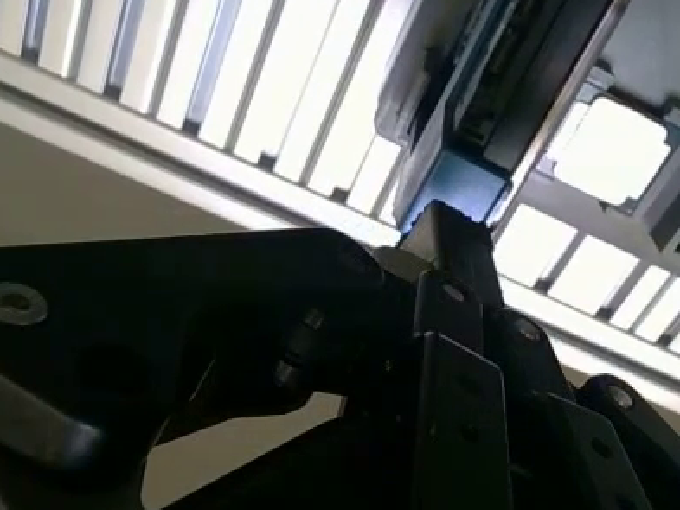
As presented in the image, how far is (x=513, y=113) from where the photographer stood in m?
0.164

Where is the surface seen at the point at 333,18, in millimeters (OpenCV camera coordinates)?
(-3, -106, 312)

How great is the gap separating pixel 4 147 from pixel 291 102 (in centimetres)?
16.3

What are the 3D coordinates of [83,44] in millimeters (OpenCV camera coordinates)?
(-121, -100, 343)

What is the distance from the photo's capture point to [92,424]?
0.234 ft

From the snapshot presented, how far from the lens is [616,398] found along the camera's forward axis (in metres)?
0.114

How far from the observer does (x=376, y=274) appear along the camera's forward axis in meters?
0.116

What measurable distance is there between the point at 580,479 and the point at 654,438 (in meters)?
0.030

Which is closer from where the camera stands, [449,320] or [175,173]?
[449,320]

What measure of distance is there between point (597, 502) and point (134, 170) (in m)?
0.330

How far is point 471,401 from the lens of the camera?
0.287ft

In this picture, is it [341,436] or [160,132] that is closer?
[341,436]

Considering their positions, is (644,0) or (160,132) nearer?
(644,0)

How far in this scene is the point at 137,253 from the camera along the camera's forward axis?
0.099 meters

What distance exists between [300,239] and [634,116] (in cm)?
22.7

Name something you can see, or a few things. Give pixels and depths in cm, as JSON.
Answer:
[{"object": "small square silver chip", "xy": [618, 149], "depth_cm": 29.6}]

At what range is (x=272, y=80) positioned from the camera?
333 mm

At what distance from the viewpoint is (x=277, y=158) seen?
13.93 inches
